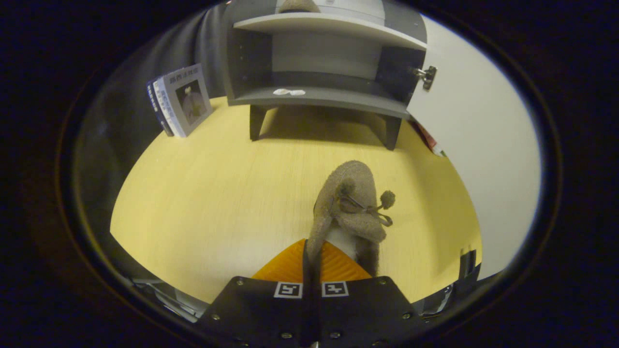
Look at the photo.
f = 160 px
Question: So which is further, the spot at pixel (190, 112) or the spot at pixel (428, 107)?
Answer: The spot at pixel (190, 112).

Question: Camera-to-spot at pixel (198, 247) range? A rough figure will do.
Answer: Approximately 7 inches.

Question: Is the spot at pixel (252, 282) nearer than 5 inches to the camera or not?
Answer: Yes.

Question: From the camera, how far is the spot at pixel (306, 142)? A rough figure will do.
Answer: Approximately 14 inches.

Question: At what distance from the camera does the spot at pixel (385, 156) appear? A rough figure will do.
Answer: Approximately 14 inches.

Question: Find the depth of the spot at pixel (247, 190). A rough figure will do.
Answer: Approximately 10 inches.

